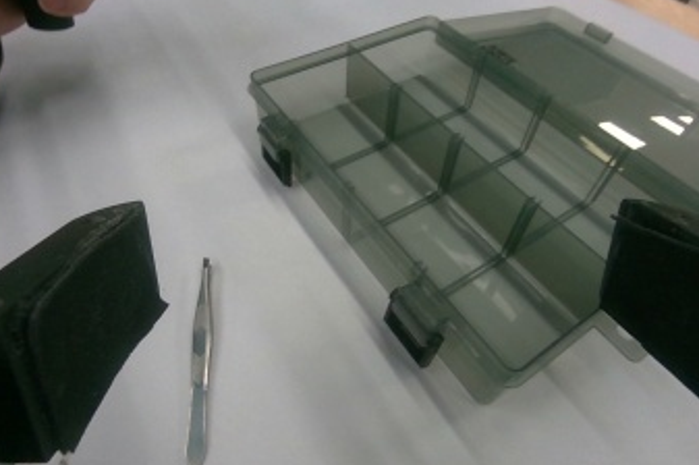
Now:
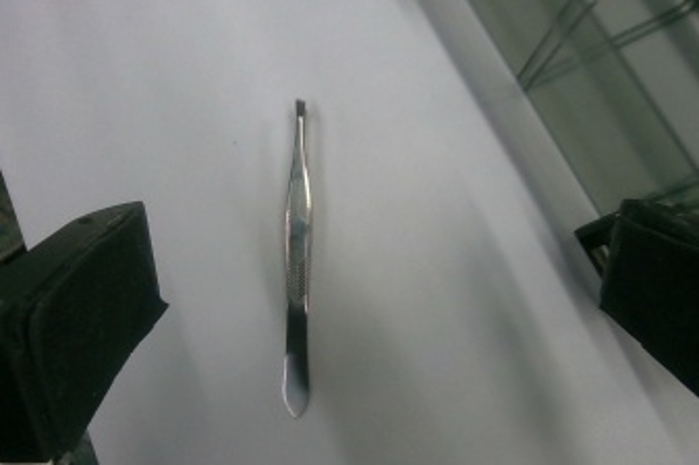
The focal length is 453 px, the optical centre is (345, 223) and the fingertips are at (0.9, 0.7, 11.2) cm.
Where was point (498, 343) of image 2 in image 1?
[344, 399]
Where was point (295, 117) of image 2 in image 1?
[202, 268]
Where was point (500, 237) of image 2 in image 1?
[340, 330]
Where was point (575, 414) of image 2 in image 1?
[402, 445]
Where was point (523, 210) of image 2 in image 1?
[354, 312]
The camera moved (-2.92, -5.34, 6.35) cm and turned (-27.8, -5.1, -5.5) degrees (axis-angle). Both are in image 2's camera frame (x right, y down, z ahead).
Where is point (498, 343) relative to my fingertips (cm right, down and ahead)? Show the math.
Match in image 1: (344, 399)
Lens distortion: small
Corrected for the turn = (344, 399) rotated by (27.8, 5.1, 5.5) degrees = (378, 172)
Disparity in y = 172 - 343 = -171 px
Pixels from centre = 172 - 223 = -51 px
Depth = (focal length * move down - pixels from centre * move ahead) / disparity = (453 * (-5.34) - (-51) * 6.35) / (-171) = (-2419.02 - (-323.85)) / (-171) = -2095.17 / (-171) = 12.3 cm
Right of the camera = (x - centre x) * depth / focal length = (498 - 345) * 12.3 / 453 = 4.2 cm
Down from the camera = (y - centre y) * depth / focal length = (343 - 223) * 12.3 / 453 = 3.3 cm
Offset = (right, down, depth) - fingertips = (4.2, 3.3, 12.3) - (0.9, 0.7, 11.2) = (3.3, 2.6, 1.1) cm
Between the fingers? no
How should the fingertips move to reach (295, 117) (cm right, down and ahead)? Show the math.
Match in image 1: (202, 268)
Lens distortion: small
Corrected for the turn = (202, 268) rotated by (27.8, 5.1, 5.5) degrees = (244, 27)
Disparity in y = 27 - 117 = -90 px
Pixels from centre = 27 - 223 = -196 px
Depth = (focal length * move down - pixels from centre * move ahead) / disparity = (453 * (-5.34) - (-196) * 6.35) / (-90) = (-2419.02 - (-1244.6)) / (-90) = -1174.42 / (-90) = 13.0 cm
Right of the camera = (x - centre x) * depth / focal length = (295 - 345) * 13.0 / 453 = -1.4 cm
Down from the camera = (y - centre y) * depth / focal length = (117 - 223) * 13.0 / 453 = -3.0 cm
Offset = (right, down, depth) - fingertips = (-1.4, -3.0, 13.0) - (0.9, 0.7, 11.2) = (-2.3, -3.7, 1.8) cm
Between the fingers? no
